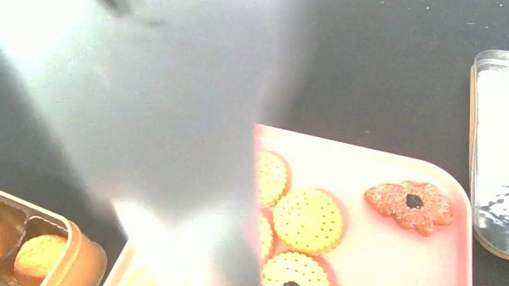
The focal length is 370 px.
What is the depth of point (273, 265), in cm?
24.3
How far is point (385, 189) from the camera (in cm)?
26.4
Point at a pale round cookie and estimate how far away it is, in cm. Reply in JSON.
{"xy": [305, 214], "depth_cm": 26.1}
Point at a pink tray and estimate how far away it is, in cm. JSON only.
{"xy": [391, 264], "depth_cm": 24.0}
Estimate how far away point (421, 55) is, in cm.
35.9
